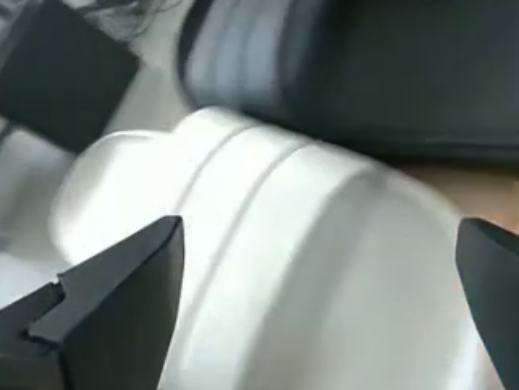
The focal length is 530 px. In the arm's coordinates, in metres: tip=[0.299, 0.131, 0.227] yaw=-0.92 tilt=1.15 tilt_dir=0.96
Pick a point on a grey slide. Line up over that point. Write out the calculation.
Grey slide: at (286, 258)
Where the gripper would land: (426, 322)
Offset right in the picture: about -0.025 m
Offset up in the picture: about 0.014 m
Picture right, in the arm's axes = (cos(yaw), sin(yaw)) = (cos(-0.92), sin(-0.92)) = (0.606, -0.796)
Picture up, in the arm's axes = (-sin(yaw), cos(yaw)) = (0.796, 0.606)
Move = offset right * picture right + offset up * picture up = -0.025 * (0.606, -0.796) + 0.014 * (0.796, 0.606) = (-0.004, 0.028) m
New position = tip + move = (0.299, 0.131) + (-0.004, 0.028) = (0.295, 0.159) m
Length of the move = sqrt((-0.004)^2 + 0.028^2) = 0.028 m
Already lined up (within 0.02 m)? 0.028 >= 0.02, so no
